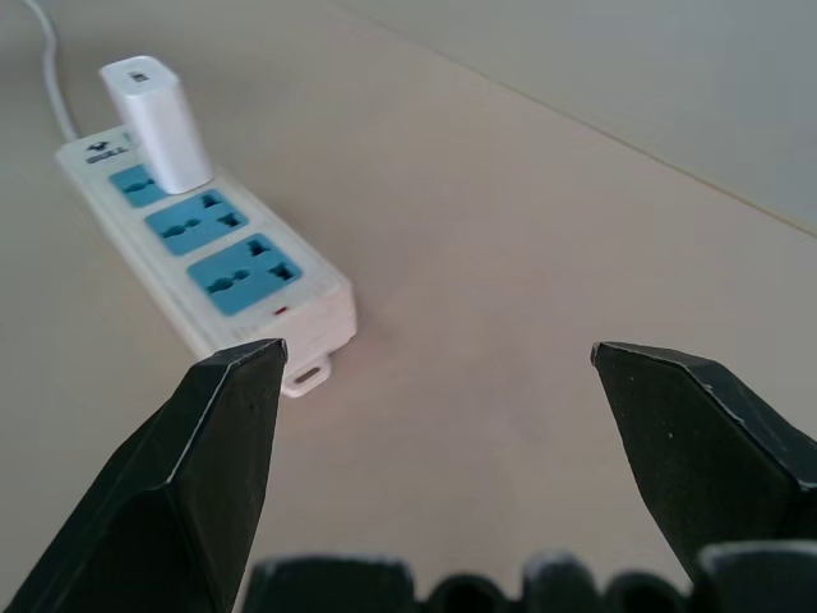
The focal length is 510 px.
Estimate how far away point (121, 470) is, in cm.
6.1
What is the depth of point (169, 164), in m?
0.22
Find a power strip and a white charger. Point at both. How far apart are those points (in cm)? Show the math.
Power strip: at (227, 271), depth ~ 19.7 cm
White charger: at (146, 90), depth ~ 19.8 cm
Gap in the image plane ~ 8.0 cm
Depth gap = 19.8 - 19.7 = 0.1 cm
Distance = sqrt(gap in the image plane**2 + depth gap**2) = sqrt(8.0**2 + 0.1**2) = 8.0 cm
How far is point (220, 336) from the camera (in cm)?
17.5
